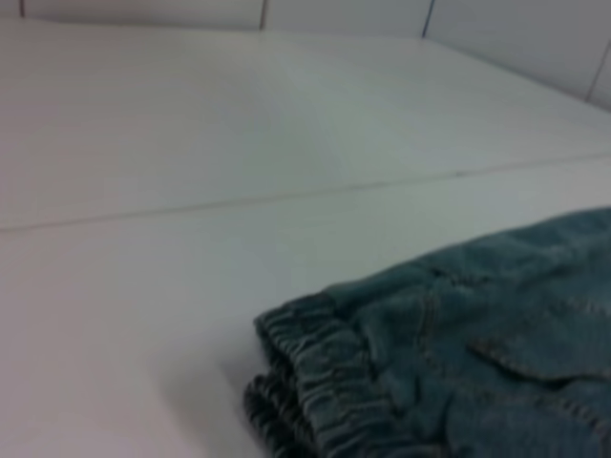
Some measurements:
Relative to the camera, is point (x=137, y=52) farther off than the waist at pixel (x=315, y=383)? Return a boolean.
True
